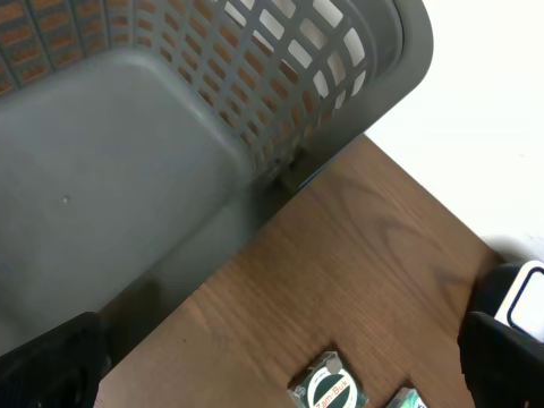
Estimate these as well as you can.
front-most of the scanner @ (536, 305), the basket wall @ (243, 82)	The basket wall.
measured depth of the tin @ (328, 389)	38 cm.
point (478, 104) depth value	42 cm.
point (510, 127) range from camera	41 cm.
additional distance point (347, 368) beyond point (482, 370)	34 cm.
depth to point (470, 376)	9 cm.
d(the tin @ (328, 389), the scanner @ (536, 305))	28 cm.
